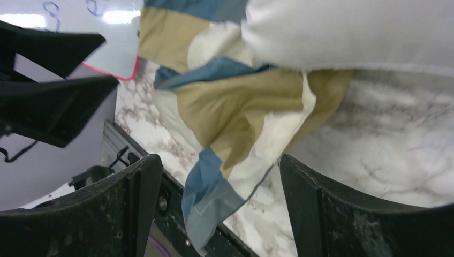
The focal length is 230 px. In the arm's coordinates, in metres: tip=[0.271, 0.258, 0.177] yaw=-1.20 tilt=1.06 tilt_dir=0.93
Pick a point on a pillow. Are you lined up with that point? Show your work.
Pillow: at (306, 35)
Where the gripper would land, going straight down: (276, 149)
Offset right in the picture ≈ 0.041 m
Offset up in the picture ≈ 0.077 m
Picture right, in the arm's axes = (cos(yaw), sin(yaw)) = (cos(-1.20), sin(-1.20)) = (0.362, -0.932)
Picture up, in the arm's axes = (-sin(yaw), cos(yaw)) = (0.932, 0.362)
Move = offset right * picture right + offset up * picture up = 0.041 * (0.362, -0.932) + 0.077 * (0.932, 0.362) = (0.087, -0.010) m
Goal = tip + move = (0.271, 0.258) + (0.087, -0.010) = (0.358, 0.248) m
Distance to move = sqrt(0.087^2 + (-0.010)^2) = 0.088 m
Lined up (within 0.02 m)? 0.088 >= 0.02, so no
